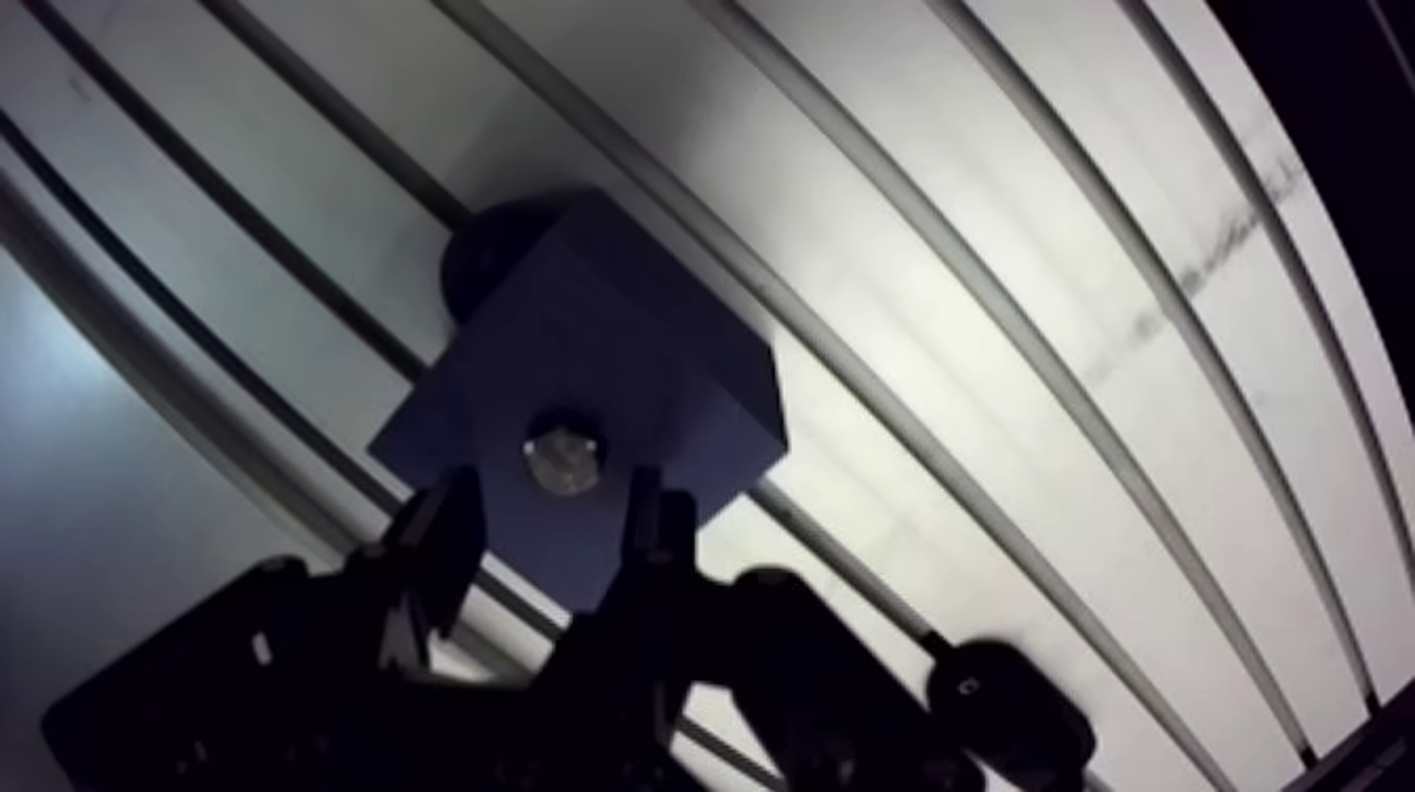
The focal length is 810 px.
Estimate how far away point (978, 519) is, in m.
0.277
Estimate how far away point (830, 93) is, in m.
0.221
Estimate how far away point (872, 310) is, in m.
0.244
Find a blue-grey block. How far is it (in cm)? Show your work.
Pixel: (601, 340)
Edges: (474, 313), (711, 515)
Size in the image = sqrt((711 - 474)**2 + (515 - 313)**2) = 311 px
Actual size ~ 7.3 cm
Depth = focal length * actual size / size in the image = 810 * 7.3 / 311 = 19.0 cm
